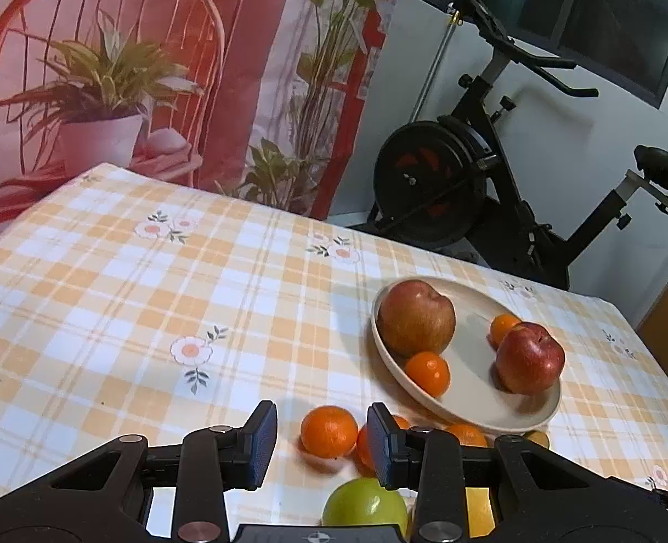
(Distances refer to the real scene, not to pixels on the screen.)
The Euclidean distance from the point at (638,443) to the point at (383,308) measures 33.2 centimetres.
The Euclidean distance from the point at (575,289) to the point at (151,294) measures 152.0 centimetres.
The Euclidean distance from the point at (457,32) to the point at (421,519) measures 187.6 centimetres.
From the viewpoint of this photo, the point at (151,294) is 32.2 centimetres away.
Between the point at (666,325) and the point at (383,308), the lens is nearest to the point at (383,308).
